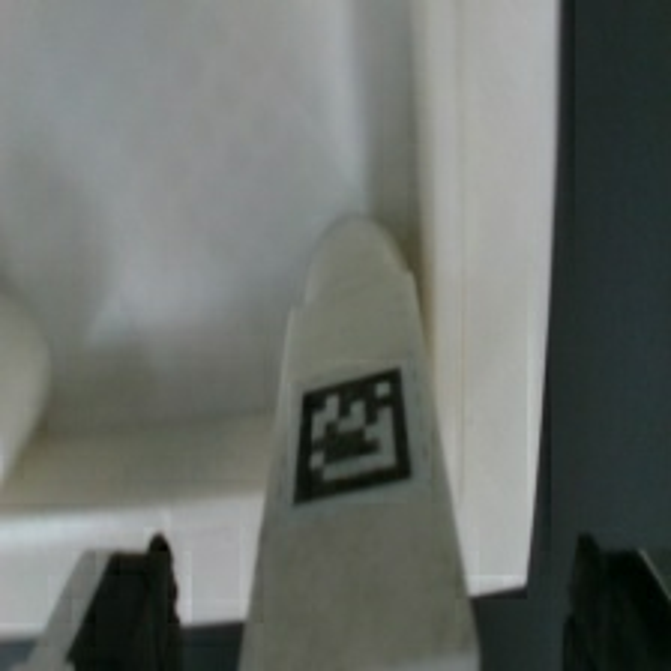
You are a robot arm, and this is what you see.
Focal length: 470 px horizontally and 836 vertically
3 in — is point 477,567 closer than that to the camera? Write 1 for yes and 0 for no.
Answer:
0
How far off is the leg at 360,450 from whoever took this picture?
Answer:
around 3.4 in
how far away is point 636,363 from the camera in this shot
Answer:
around 6.2 in
Let me check the distance from point 223,64 to the leg at 360,450.
Answer:
around 3.0 in
What's the z-distance of point 519,190 from the camera?
Answer:
around 4.4 in
